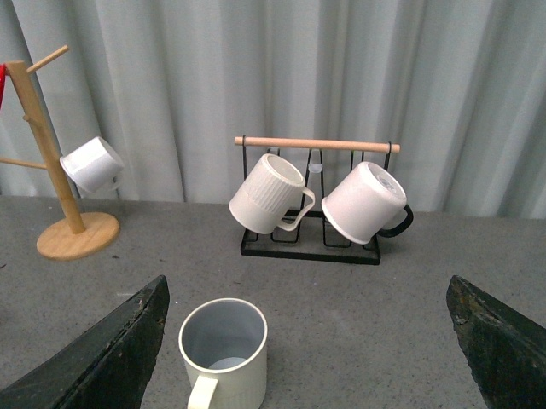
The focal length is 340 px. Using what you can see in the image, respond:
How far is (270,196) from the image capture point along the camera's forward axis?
0.477 m

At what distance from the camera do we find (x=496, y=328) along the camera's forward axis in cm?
7.9

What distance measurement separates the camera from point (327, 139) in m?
0.656

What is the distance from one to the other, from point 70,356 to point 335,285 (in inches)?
18.16

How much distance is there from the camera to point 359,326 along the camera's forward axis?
0.434 meters

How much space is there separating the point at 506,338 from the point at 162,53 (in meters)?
0.615

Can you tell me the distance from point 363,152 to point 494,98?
272 millimetres

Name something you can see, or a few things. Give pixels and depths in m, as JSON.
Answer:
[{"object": "cup", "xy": [223, 351], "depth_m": 0.388}]

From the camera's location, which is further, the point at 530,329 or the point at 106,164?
the point at 106,164

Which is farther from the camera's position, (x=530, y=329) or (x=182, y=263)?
(x=182, y=263)

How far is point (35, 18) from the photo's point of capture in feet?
1.709

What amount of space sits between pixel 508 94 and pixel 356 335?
487 millimetres

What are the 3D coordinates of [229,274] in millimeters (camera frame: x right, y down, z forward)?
(-67, 101, 519)

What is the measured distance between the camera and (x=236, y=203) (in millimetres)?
508

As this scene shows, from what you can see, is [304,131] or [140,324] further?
[304,131]

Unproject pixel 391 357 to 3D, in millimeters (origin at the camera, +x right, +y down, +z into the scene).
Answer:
(138, 175, 395)

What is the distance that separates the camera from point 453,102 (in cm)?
57.5

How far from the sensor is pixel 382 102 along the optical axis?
0.582m
